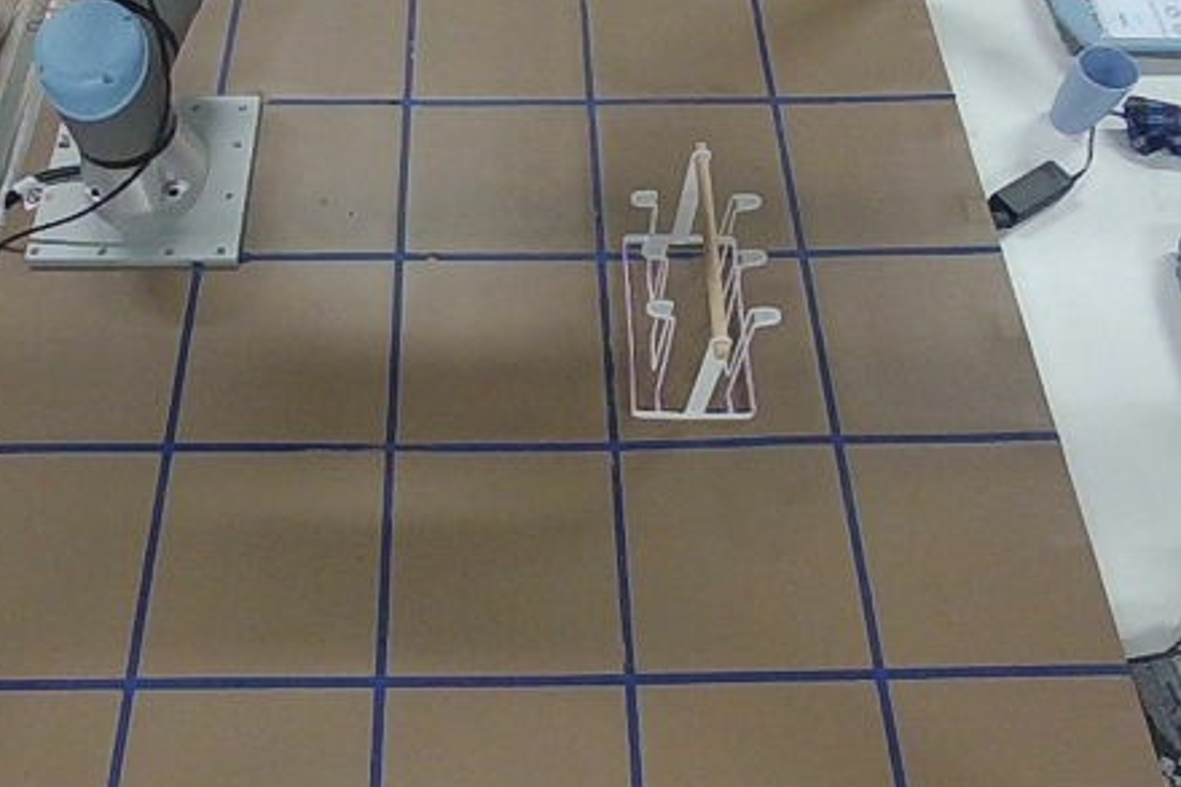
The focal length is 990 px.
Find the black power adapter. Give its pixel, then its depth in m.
(1048, 178), 1.300 m
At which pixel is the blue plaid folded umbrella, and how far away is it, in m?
(1160, 130), 1.324 m
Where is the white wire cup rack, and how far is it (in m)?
(691, 334), 1.112 m
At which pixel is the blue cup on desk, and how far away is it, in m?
(1099, 79), 1.303 m
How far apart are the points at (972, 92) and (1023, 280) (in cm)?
31.0
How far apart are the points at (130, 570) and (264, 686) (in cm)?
18.4
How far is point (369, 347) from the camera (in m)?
1.117
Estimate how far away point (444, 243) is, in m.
1.188
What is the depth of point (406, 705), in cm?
93.3
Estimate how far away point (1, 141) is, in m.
2.262
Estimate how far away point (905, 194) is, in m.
1.220
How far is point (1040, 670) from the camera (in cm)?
94.4
